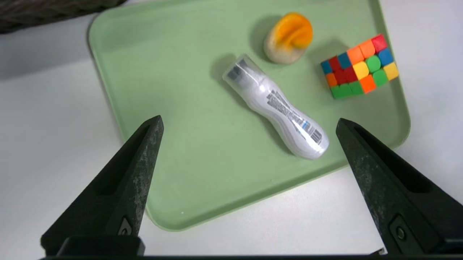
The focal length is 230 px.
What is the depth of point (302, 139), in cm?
27.6
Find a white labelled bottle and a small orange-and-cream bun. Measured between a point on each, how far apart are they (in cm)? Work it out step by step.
White labelled bottle: at (277, 104), depth ≈ 26.8 cm
Small orange-and-cream bun: at (289, 37), depth ≈ 27.0 cm
Difference across the image ≈ 8.0 cm
Depth difference = 27.0 - 26.8 = 0.2 cm
Total distance = √(difference across the image² + depth difference²) = √(8.0² + 0.2²) = 8.0 cm
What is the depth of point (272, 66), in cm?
30.8
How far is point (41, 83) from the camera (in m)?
0.26
